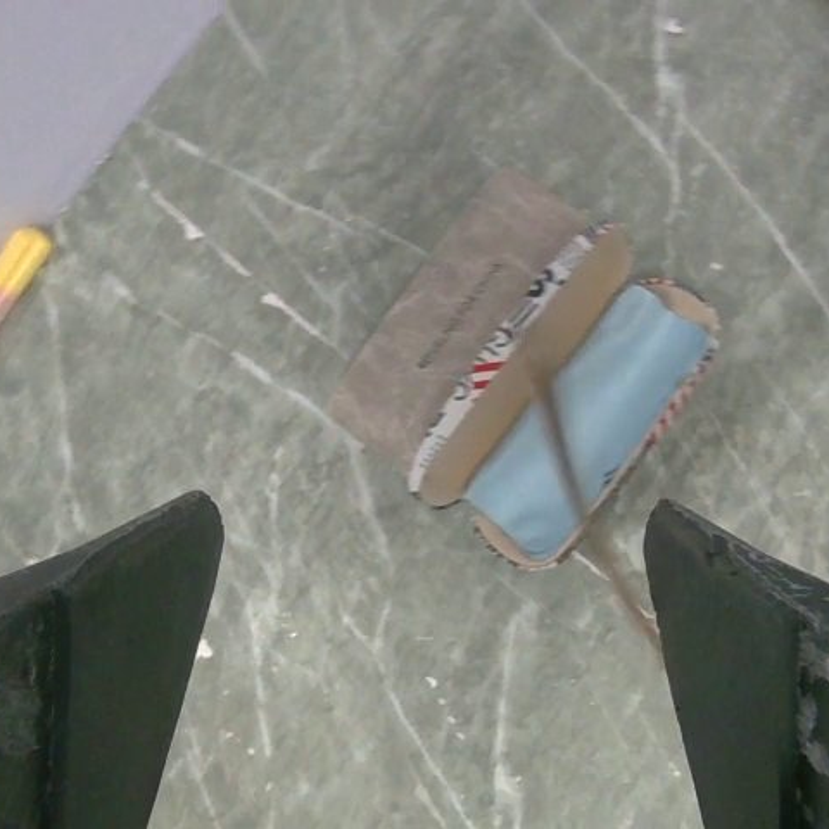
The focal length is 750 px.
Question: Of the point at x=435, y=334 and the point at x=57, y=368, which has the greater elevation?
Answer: The point at x=435, y=334

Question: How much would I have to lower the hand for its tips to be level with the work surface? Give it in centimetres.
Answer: 24.9 cm

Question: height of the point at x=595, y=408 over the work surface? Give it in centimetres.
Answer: 1.8 cm

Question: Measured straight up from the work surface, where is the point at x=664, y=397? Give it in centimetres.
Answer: 2.7 cm

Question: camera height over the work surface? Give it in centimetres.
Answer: 39.4 cm

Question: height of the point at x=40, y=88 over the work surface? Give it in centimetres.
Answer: 5.8 cm

